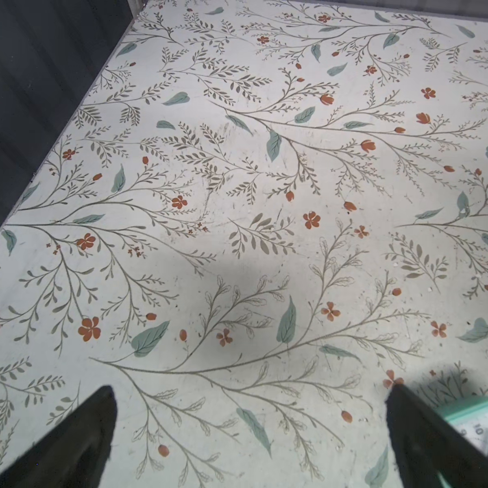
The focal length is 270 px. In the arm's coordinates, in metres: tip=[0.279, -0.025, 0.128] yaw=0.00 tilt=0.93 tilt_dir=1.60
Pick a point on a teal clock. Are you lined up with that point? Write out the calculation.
Teal clock: at (482, 417)
Where the gripper would land if it went straight down: (253, 395)
Error right in the picture ≈ 0.141 m
Error up in the picture ≈ -0.012 m
Picture right, in the arm's axes = (cos(yaw), sin(yaw)) = (cos(0.00), sin(0.00)) = (1.000, 0.000)
Picture up, in the arm's axes = (-sin(yaw), cos(yaw)) = (0.000, 1.000)
Move = error right × picture right + error up × picture up = 0.141 × (1.000, 0.000) + (-0.012) × (0.000, 1.000) = (0.141, -0.012) m
Goal = tip + move = (0.279, -0.025) + (0.141, -0.012) = (0.420, -0.037) m
Length of the move = √(0.141² + (-0.012)²) = 0.142 m
Lined up (within 0.02 m)? 0.142 ≥ 0.02, so no
